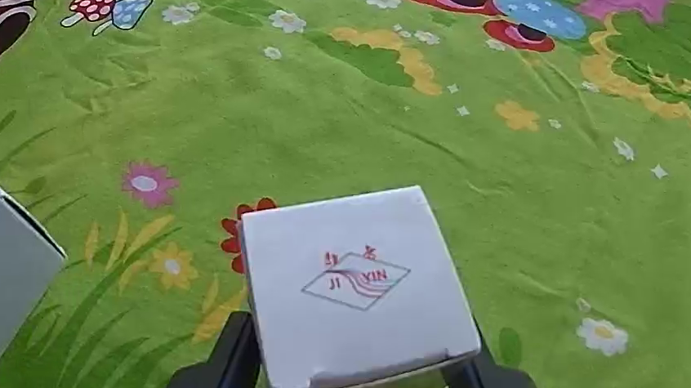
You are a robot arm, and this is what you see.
Jaw opening for the square white box at (356, 295)?

40 millimetres.

What's the camera's distance to the square white box at (356, 295)?

95 millimetres.

